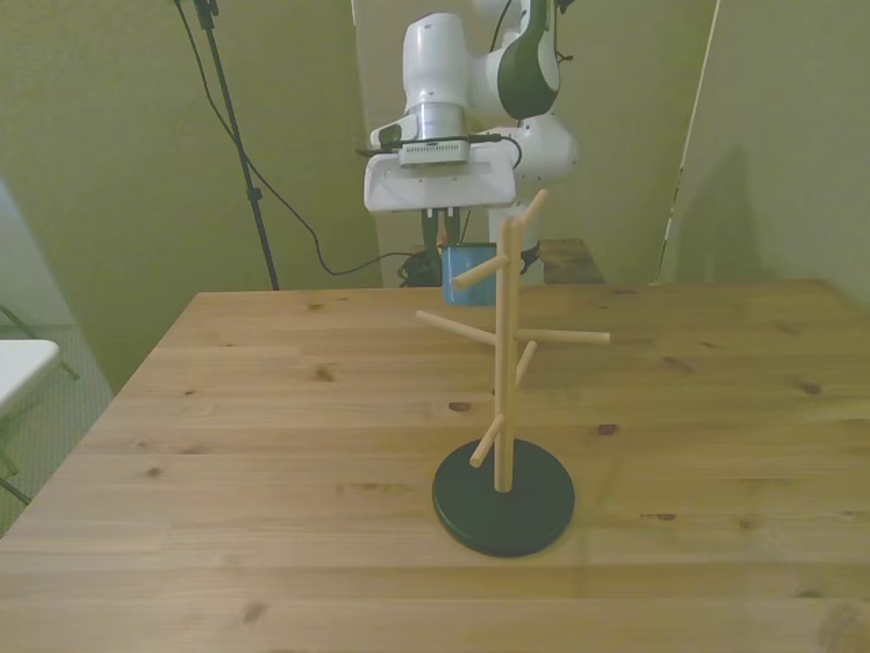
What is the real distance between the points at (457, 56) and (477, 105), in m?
0.08
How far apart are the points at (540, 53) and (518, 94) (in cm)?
6.2
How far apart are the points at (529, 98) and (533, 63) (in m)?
0.04
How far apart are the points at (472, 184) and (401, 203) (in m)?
0.10
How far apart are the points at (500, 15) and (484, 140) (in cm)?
26.8
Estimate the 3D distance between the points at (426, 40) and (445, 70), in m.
0.04
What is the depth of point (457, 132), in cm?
67.6
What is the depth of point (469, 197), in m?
0.69
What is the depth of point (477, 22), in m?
0.87
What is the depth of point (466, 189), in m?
0.69
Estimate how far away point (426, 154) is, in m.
0.69
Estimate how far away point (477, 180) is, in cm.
68.9
